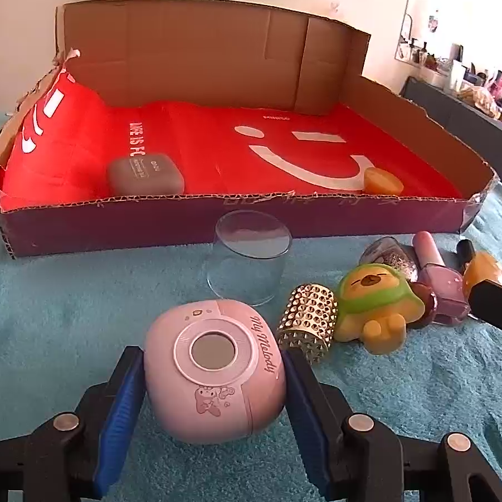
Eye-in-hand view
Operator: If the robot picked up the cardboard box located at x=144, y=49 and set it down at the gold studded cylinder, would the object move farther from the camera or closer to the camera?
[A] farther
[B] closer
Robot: B
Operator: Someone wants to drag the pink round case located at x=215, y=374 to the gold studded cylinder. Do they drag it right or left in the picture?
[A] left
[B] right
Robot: B
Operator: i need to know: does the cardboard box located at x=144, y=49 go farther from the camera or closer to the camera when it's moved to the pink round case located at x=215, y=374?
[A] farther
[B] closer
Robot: B
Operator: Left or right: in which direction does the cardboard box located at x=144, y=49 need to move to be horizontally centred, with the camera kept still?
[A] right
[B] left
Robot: A
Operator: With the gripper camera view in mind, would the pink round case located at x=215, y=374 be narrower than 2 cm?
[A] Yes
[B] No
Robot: B
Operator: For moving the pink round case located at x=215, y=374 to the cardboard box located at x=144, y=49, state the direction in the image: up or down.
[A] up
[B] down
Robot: A
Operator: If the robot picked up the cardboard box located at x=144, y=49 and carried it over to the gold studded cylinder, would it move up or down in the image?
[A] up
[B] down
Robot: B
